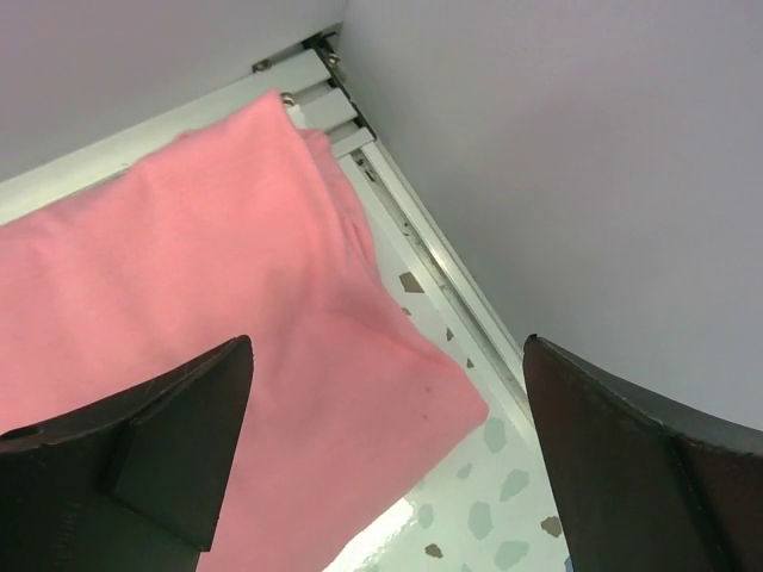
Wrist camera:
<question>If the gripper moves 6.1 centimetres in the direction it points, is it still short of the metal rail near 417,238, or not?</question>
<answer>Yes.</answer>
<question>Should the hand be moved left or right to match up with the metal rail near 417,238?</question>
<answer>right</answer>
